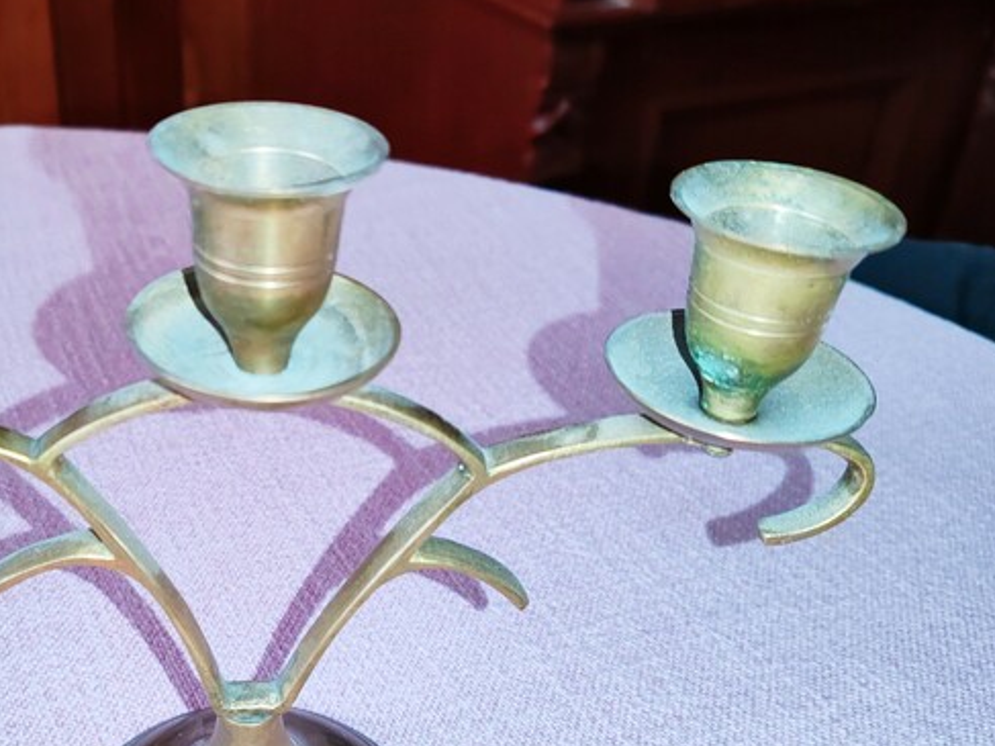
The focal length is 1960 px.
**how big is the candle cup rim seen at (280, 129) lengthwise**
about 4.0 centimetres

